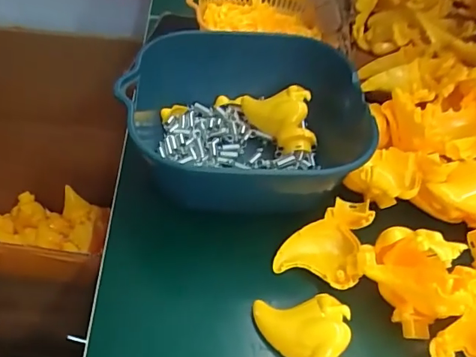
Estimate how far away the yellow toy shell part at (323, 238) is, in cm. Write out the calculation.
Edges: (368, 200), (345, 289)
Actual size ~ 6.6 cm
Apparent size = sqrt((368 - 345)**2 + (289 - 200)**2) = 92 px
Focal length ~ 470 px
Depth = focal length * actual size / apparent size = 470 * 6.6 / 92 = 33.7 cm
